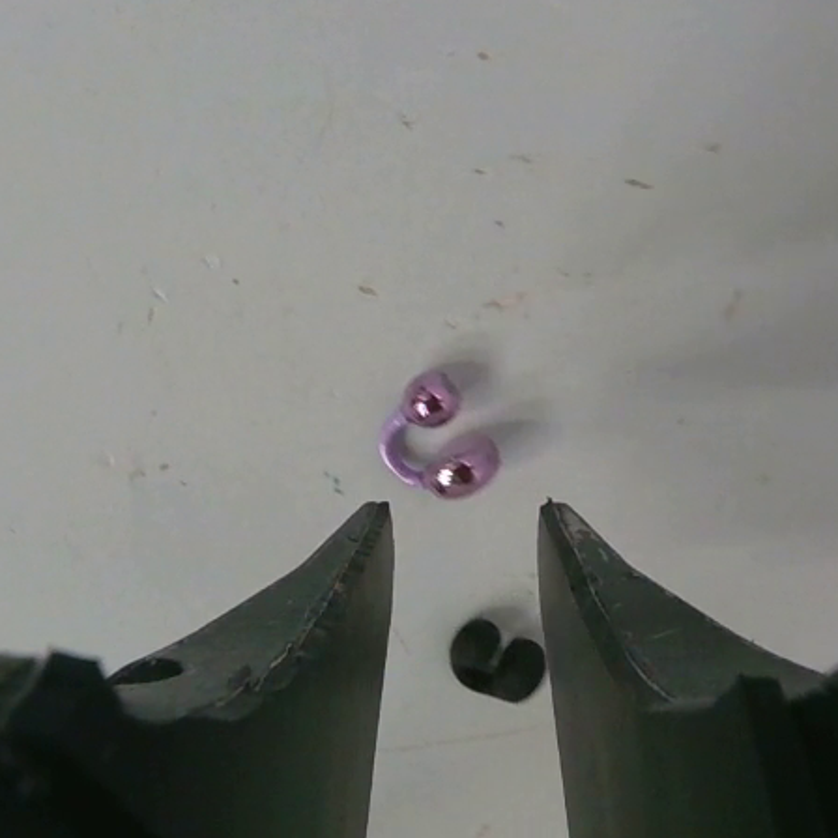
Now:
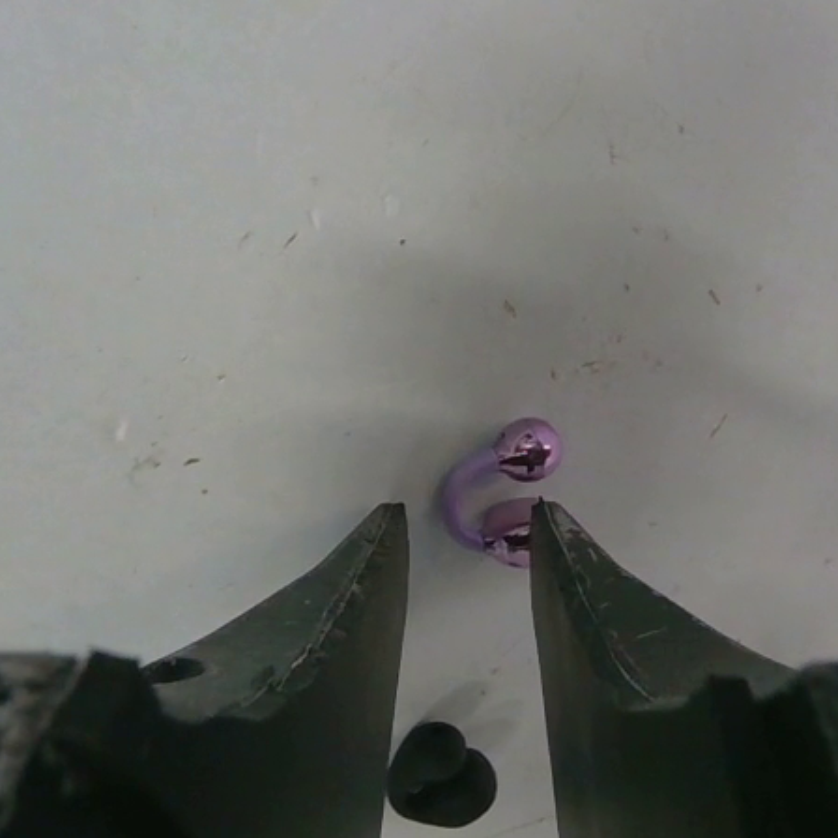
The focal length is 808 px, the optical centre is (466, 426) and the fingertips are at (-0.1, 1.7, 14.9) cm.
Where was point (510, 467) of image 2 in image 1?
[427, 414]
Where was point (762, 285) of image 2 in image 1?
[712, 144]
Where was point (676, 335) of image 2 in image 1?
[596, 240]
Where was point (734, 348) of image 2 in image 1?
[704, 219]
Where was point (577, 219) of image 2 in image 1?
[399, 193]
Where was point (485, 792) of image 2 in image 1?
[535, 672]
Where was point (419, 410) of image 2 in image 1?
[326, 389]
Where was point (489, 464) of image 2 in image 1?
[407, 416]
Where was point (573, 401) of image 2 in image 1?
[489, 338]
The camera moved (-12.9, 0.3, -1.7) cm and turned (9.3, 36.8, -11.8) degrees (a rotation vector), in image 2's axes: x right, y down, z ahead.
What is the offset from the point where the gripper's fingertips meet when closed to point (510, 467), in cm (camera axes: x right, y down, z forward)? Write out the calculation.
Match in image 1: (427, 414)
Lens distortion: small
Without the rotation = (427, 414) rotated by (-9.3, -36.8, 11.8) degrees = (-214, 490)
Parallax in x = -214 − 510 = -724 px
Pixels from centre = -214 − 466 = -680 px
Depth = (focal length × move right − pixels from centre × move ahead) / parallax = (808 × (-12.9) − (-680) × (-1.7)) / (-724) = (-10423.2 − 1156) / (-724) = -11579.2 / (-724) = 16.0 cm
Right of the camera = (x − centre x) × depth / focal length = (510 − 466) × 16.0 / 808 = 0.9 cm
Down from the camera = (y − centre y) × depth / focal length = (467 − 426) × 16.0 / 808 = 0.8 cm
Offset = (right, down, depth) − fingertips = (0.9, 0.8, 16.0) − (-0.1, 1.7, 14.9) = (1.0, -0.9, 1.1) cm
Between the fingers? maybe
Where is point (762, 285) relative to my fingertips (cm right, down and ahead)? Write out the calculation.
Match in image 1: (712, 144)
Lens distortion: small
Without the rotation = (712, 144) rotated by (-9.3, -36.8, 11.8) degrees = (216, 287)
Parallax in x = 216 − 762 = -546 px
Pixels from centre = 216 − 466 = -250 px
Depth = (focal length × move right − pixels from centre × move ahead) / parallax = (808 × (-12.9) − (-250) × (-1.7)) / (-546) = (-10423.2 − 425) / (-546) = -10848.2 / (-546) = 19.9 cm
Right of the camera = (x − centre x) × depth / focal length = (762 − 466) × 19.9 / 808 = 7.3 cm
Down from the camera = (y − centre y) × depth / focal length = (285 − 426) × 19.9 / 808 = -3.5 cm
Offset = (right, down, depth) − fingertips = (7.3, -3.5, 19.9) − (-0.1, 1.7, 14.9) = (7.4, -5.2, 5.0) cm
Between the fingers? no
